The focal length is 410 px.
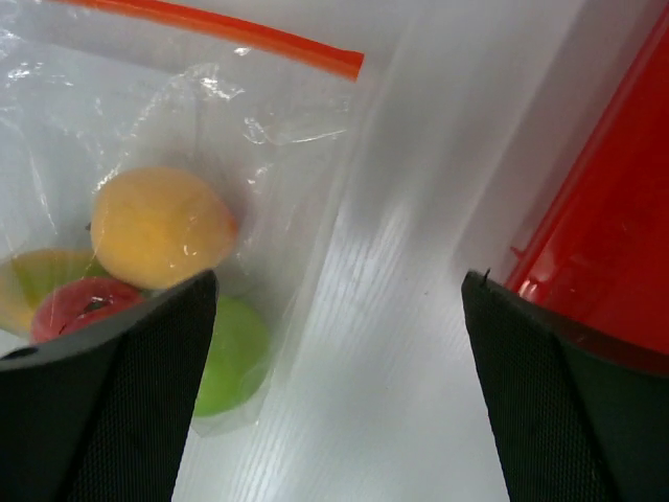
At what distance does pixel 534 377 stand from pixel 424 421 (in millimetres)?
215

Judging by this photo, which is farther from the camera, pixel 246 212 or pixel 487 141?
pixel 246 212

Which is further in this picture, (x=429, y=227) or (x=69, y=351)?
(x=429, y=227)

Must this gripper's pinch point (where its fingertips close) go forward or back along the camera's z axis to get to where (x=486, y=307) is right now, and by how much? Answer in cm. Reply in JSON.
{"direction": "back", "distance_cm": 2.0}

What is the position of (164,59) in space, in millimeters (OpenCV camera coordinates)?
(-122, -136, 284)

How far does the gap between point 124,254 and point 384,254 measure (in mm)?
161

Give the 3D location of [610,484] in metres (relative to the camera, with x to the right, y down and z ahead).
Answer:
(0.048, 0.041, 0.072)

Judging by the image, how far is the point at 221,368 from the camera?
248 millimetres

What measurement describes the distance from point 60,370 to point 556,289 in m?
0.254

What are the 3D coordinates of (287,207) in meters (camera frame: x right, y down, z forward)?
(-0.036, -0.032, 0.285)

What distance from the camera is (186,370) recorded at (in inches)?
4.87

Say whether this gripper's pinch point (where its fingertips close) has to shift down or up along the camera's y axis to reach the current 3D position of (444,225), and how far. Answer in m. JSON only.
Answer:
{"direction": "up", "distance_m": 0.035}

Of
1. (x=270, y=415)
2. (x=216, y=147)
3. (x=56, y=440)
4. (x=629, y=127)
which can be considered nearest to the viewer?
(x=56, y=440)

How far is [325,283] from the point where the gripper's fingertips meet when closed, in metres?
0.141

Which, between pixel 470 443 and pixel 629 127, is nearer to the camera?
pixel 629 127

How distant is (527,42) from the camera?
23.4 cm

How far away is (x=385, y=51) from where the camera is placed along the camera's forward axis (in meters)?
0.252

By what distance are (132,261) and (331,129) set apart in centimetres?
14.8

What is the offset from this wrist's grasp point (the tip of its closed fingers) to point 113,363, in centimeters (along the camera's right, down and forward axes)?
(-4.7, 0.7, -6.3)

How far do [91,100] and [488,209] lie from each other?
296mm

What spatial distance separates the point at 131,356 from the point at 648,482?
0.333ft

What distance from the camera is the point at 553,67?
23.4cm

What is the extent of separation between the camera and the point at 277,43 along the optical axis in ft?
0.863

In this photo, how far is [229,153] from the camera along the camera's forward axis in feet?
0.941

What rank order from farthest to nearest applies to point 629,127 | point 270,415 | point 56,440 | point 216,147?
point 270,415 > point 216,147 > point 629,127 > point 56,440

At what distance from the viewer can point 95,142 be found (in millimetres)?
308

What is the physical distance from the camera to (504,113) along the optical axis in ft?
0.801
